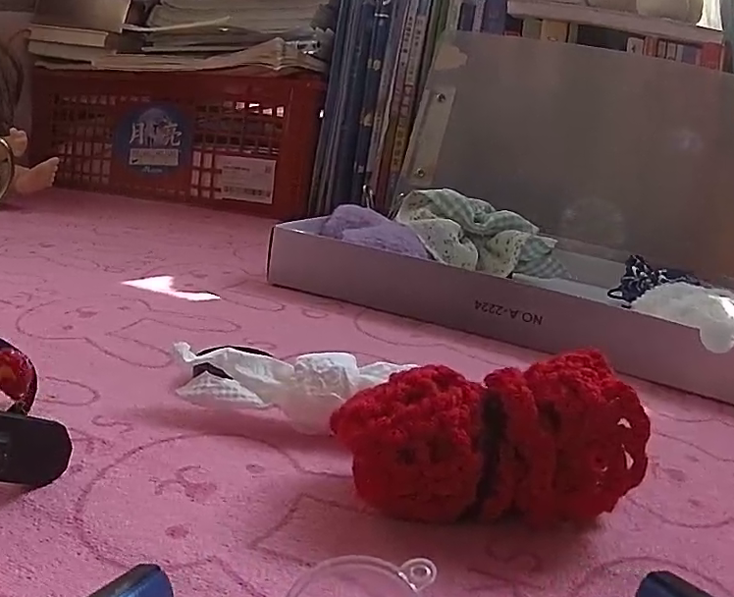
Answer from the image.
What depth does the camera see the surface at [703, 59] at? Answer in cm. 58.0 cm.
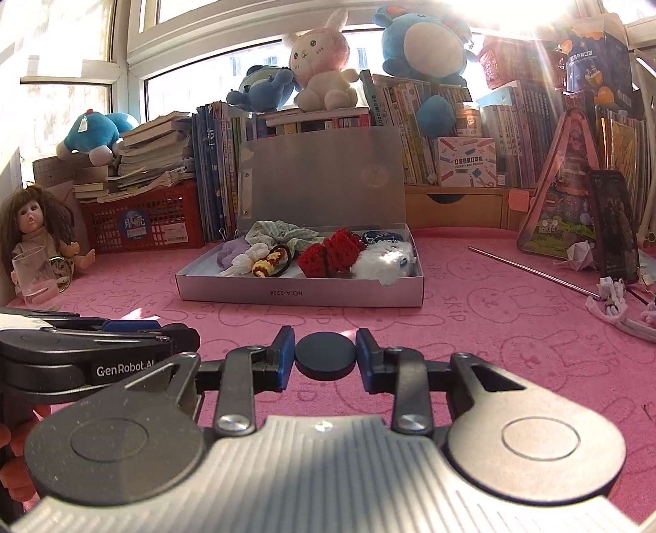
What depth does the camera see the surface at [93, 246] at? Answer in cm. 64.8 cm.
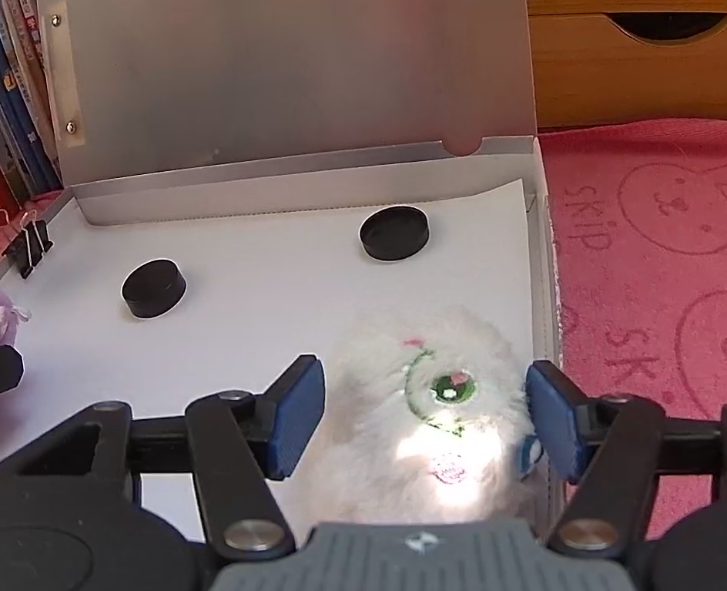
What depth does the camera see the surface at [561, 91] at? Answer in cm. 29.6 cm.
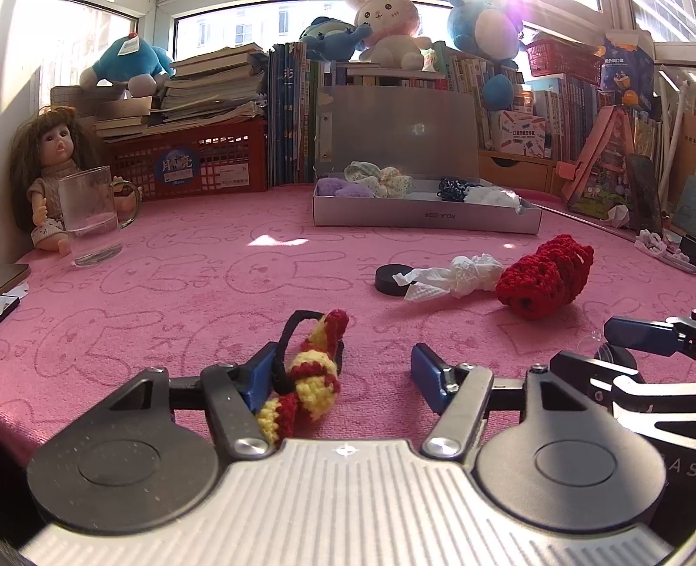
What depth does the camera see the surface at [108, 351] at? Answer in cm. 16.1 cm.
